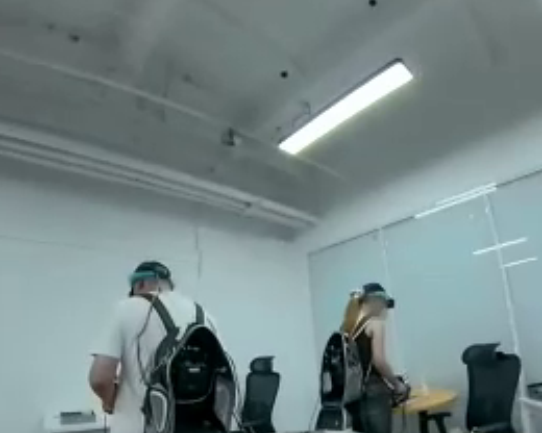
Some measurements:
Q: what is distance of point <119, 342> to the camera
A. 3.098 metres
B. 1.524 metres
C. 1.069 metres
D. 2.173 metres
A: C
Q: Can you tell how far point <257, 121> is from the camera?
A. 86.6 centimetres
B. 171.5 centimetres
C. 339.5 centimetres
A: C
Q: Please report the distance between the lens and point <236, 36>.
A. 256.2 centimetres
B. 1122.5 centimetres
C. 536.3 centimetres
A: A
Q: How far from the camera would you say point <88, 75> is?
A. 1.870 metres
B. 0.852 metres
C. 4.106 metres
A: A
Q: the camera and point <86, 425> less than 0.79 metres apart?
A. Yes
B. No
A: B
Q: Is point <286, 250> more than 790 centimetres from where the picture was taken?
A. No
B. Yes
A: A
